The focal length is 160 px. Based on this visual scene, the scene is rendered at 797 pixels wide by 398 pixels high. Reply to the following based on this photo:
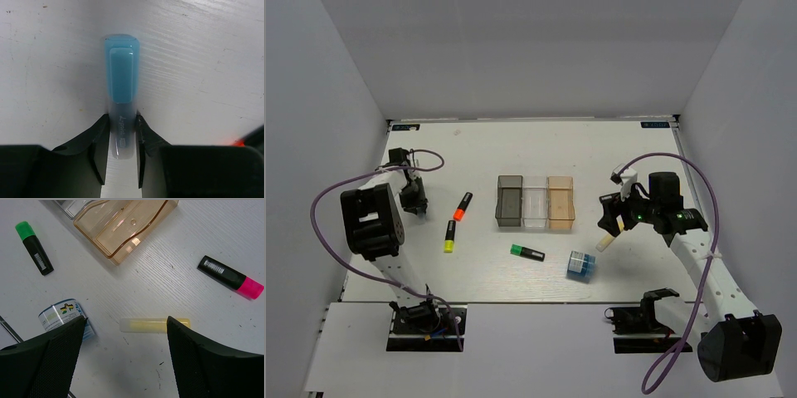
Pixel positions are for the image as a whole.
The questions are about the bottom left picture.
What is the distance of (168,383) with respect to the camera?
279 mm

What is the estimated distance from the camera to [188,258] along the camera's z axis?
10.92 inches

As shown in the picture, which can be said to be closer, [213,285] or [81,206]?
[213,285]

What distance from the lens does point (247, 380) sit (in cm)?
5.0

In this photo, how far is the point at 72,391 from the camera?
0.30m

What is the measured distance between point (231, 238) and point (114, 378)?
1.039 ft

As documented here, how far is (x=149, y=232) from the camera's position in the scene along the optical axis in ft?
0.94

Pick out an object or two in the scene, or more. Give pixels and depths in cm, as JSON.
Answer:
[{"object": "white container", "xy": [62, 317], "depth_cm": 23.9}, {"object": "pale yellow stick", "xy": [155, 325], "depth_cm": 27.9}]

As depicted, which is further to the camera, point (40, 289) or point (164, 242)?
point (40, 289)

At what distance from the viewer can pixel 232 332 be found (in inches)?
10.56

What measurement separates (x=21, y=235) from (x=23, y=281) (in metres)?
0.09

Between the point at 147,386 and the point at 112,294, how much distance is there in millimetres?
175

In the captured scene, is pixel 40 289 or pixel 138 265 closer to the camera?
pixel 138 265

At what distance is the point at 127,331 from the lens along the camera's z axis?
0.28 metres

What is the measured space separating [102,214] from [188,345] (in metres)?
0.29

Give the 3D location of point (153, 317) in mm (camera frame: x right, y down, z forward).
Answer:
(38, 28, 283)

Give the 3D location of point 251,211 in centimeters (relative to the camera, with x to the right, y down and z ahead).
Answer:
(19.8, -15.0, 26.7)

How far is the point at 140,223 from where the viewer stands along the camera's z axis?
0.944 feet
